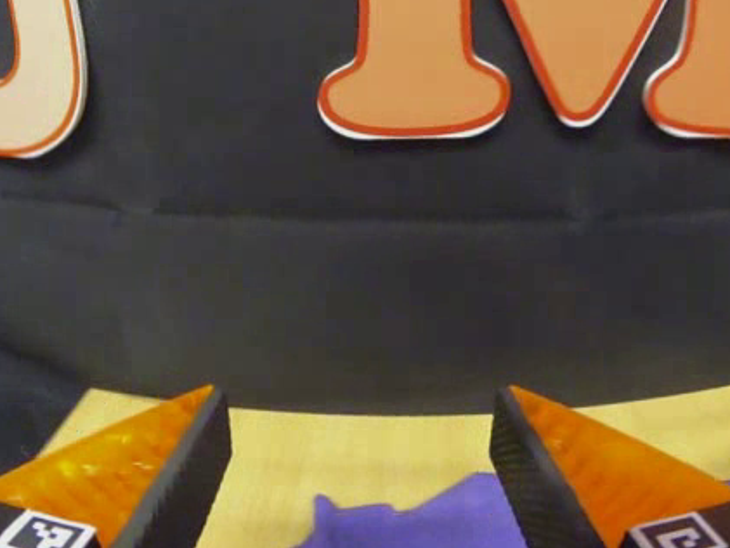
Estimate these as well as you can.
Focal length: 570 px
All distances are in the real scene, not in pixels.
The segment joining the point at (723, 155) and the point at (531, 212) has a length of 15.2 centimetres.
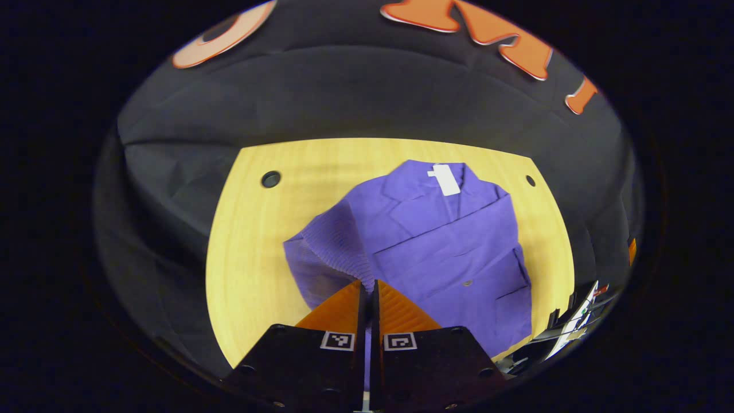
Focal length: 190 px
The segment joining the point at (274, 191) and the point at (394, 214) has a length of 29.6 centimetres.
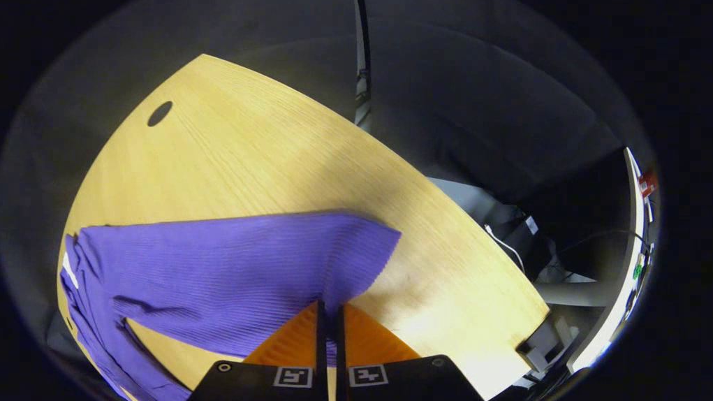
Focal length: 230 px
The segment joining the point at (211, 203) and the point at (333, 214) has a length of 11.0 centimetres.
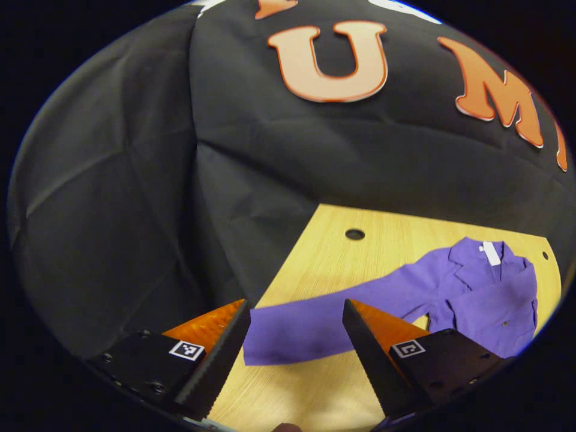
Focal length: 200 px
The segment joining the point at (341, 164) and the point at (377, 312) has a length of 50.7 centimetres.
